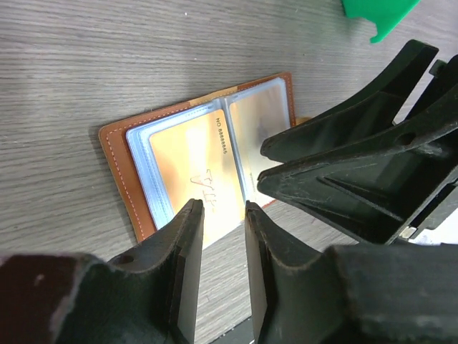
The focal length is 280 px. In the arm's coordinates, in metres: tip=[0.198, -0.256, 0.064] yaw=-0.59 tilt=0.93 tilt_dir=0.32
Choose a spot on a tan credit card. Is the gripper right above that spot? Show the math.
Tan credit card: at (193, 150)
Spot straight below the gripper: (182, 192)
Error right in the picture ≈ 0.009 m
Error up in the picture ≈ 0.026 m
Picture right, in the arm's axes = (cos(yaw), sin(yaw)) = (cos(-0.59), sin(-0.59)) = (0.831, -0.556)
Picture up, in the arm's axes = (-sin(yaw), cos(yaw)) = (0.556, 0.831)
Move = error right × picture right + error up × picture up = 0.009 × (0.831, -0.556) + 0.026 × (0.556, 0.831) = (0.022, 0.017) m
Goal = tip + move = (0.198, -0.256) + (0.022, 0.017) = (0.220, -0.239) m
Distance to move = √(0.022² + 0.017²) = 0.028 m
Lined up (within 0.02 m)? 0.028 ≥ 0.02, so no
